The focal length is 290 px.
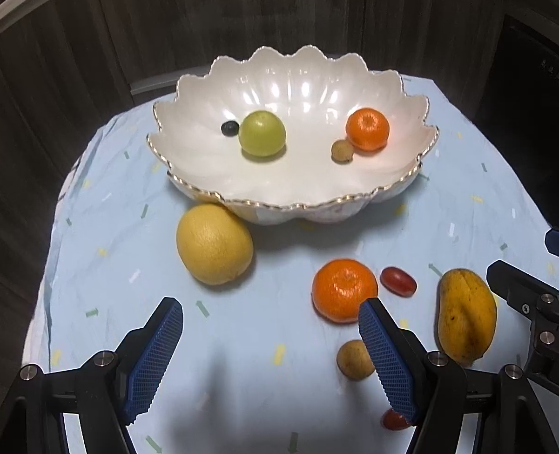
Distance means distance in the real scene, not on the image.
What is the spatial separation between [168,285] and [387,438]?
0.201 m

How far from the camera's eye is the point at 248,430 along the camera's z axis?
151 mm

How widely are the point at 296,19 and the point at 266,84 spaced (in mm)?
329

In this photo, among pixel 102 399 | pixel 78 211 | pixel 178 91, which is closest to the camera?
pixel 102 399

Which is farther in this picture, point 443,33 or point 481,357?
point 443,33

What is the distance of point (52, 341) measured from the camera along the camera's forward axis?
7.01 inches

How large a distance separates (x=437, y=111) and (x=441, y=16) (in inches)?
16.76

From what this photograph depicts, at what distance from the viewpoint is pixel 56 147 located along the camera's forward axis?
66.9 cm

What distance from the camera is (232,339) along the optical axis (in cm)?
19.2

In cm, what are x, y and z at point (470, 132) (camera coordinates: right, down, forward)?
(26.2, -12.9, 31.4)

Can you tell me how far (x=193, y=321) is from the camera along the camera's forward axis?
200 mm

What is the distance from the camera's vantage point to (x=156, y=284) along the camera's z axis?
8.55 inches

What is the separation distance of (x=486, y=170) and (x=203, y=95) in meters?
0.354

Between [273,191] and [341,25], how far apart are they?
0.526m

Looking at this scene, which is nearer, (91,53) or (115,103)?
(91,53)

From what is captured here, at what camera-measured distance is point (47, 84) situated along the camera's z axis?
1.647ft

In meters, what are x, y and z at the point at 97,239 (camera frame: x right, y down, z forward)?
(-0.178, 0.012, 0.242)

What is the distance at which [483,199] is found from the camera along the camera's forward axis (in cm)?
25.3

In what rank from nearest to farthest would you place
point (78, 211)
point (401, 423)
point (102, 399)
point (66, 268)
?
point (102, 399)
point (401, 423)
point (66, 268)
point (78, 211)

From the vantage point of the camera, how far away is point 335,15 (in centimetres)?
50.8

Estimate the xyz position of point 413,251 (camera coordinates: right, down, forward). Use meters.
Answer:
(0.116, 0.021, 0.228)

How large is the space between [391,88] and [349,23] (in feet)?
1.264

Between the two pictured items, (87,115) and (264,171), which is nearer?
(264,171)
